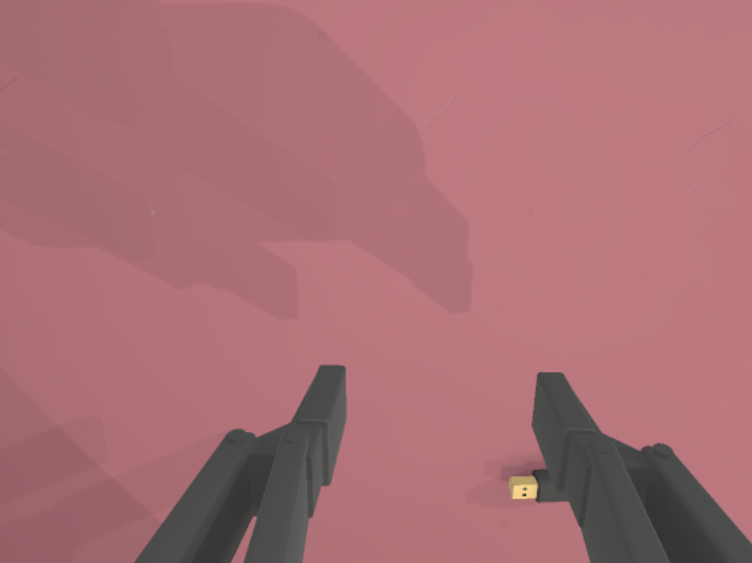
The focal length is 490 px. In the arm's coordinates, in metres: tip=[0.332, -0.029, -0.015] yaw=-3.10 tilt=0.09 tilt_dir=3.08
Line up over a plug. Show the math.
Plug: at (534, 487)
Where the gripper would land: (425, 332)
Error right in the picture ≈ 0.055 m
Error up in the picture ≈ -0.077 m
Picture right, in the arm's axes = (cos(yaw), sin(yaw)) = (cos(-3.10), sin(-3.10)) = (-0.999, -0.042)
Picture up, in the arm's axes = (-sin(yaw), cos(yaw)) = (0.042, -0.999)
Move = error right * picture right + error up * picture up = 0.055 * (-0.999, -0.042) + (-0.077) * (0.042, -0.999) = (-0.058, 0.075) m
New position = tip + move = (0.332, -0.029) + (-0.058, 0.075) = (0.274, 0.046) m
Length of the move = sqrt((-0.058)^2 + 0.075^2) = 0.095 m
Lined up already (within 0.02 m)? 0.095 >= 0.02, so no
